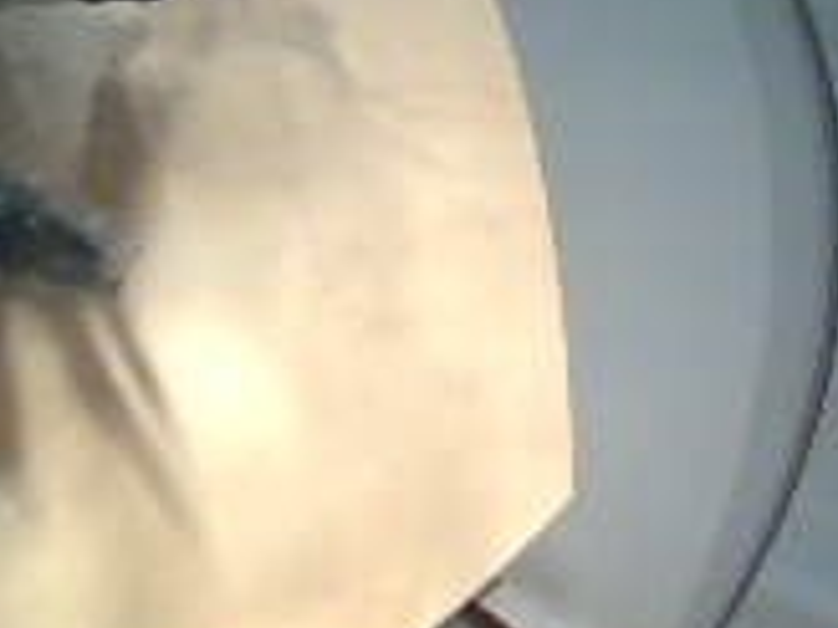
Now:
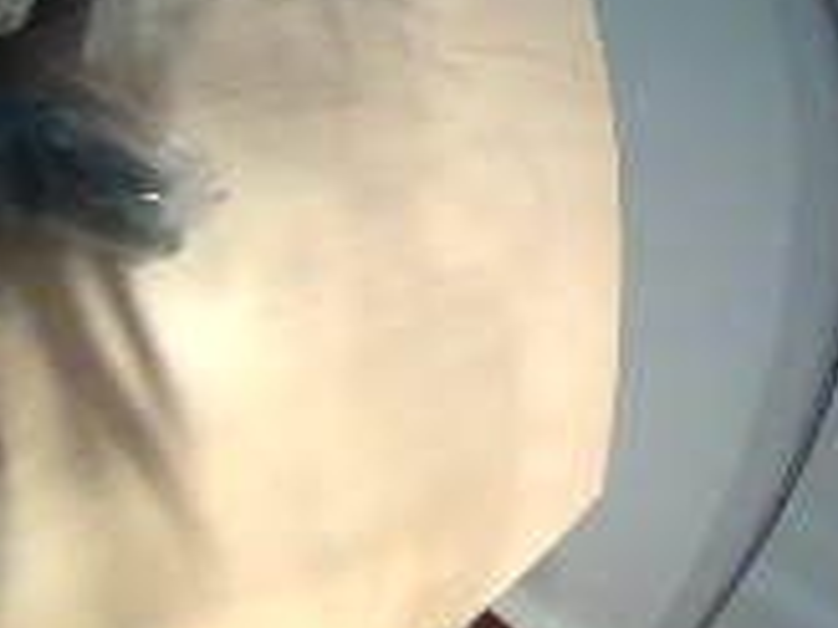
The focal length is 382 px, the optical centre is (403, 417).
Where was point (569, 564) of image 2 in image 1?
[579, 571]
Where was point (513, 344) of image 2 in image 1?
[465, 351]
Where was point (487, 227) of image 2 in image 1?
[428, 248]
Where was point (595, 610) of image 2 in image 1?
[608, 616]
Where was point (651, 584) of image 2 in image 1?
[661, 587]
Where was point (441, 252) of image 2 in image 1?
[385, 274]
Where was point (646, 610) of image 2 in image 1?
[658, 613]
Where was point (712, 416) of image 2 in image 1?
[709, 414]
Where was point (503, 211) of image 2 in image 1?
[443, 233]
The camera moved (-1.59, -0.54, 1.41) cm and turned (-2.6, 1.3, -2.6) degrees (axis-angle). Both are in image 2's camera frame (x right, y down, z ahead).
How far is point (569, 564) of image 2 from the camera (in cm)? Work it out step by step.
Match in image 1: (579, 571)
Lens distortion: too large to triangulate
Depth ≈ 101.5 cm
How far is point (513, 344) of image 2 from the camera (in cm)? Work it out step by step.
Match in image 1: (465, 351)
Lens distortion: small
Corrected for the turn = (465, 351) rotated by (2.6, -1.3, 2.6) degrees = (460, 336)
Parallax in x = 460 - 513 = -53 px
Pixels from centre = 460 - 403 = 57 px
Depth = (focal length × move right - pixels from centre × move ahead) / parallax = (382 × (-1.59) - 57 × 1.41) / (-53) = (-607.38 - 80.37) / (-53) = -687.75 / (-53) = 13.0 cm
